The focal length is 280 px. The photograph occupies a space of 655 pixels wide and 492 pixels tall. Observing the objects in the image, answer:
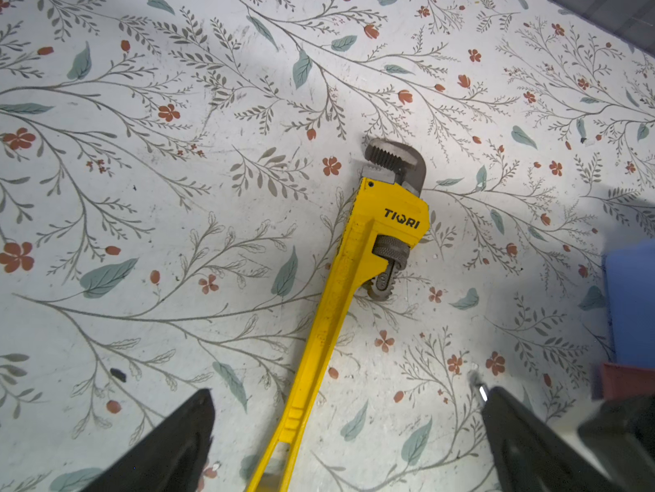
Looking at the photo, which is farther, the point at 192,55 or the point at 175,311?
the point at 192,55

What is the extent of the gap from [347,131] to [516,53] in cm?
23.7

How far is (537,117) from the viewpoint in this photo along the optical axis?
11.04 inches

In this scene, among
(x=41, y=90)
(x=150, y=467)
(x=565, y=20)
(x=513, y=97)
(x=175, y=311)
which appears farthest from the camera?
(x=565, y=20)

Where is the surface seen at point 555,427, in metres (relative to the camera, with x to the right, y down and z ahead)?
(0.178, 0.132, 0.201)

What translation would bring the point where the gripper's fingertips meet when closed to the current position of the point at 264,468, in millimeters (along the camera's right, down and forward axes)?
(-43, 70, 70)

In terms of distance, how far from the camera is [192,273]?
194mm

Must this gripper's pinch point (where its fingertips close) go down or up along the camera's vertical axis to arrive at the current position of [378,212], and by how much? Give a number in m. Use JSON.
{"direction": "up", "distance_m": 0.074}

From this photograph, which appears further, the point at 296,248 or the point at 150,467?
the point at 296,248

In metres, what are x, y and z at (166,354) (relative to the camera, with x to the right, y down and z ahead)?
(-0.099, 0.063, 0.180)

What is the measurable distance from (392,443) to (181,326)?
0.514ft

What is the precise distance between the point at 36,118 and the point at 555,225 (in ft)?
1.395

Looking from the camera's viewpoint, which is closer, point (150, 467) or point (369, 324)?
point (150, 467)

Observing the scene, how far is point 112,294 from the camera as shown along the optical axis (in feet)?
0.607

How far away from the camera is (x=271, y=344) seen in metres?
0.189

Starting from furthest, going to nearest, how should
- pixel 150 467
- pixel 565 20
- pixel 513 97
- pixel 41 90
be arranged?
pixel 565 20 → pixel 513 97 → pixel 41 90 → pixel 150 467

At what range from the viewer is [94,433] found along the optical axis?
16.6cm

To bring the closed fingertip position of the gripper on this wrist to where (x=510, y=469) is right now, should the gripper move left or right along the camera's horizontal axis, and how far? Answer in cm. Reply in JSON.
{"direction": "right", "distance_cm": 4.7}

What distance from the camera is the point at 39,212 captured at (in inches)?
7.52

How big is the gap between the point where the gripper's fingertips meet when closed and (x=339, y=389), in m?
0.102

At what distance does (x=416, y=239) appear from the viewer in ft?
0.648

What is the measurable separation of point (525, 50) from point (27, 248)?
0.481m

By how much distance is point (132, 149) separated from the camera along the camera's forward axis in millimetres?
210

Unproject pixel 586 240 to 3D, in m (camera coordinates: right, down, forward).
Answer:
(0.254, -0.005, 0.250)

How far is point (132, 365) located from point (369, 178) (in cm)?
19.1

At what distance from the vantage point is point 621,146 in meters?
0.290

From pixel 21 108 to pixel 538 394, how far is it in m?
0.424
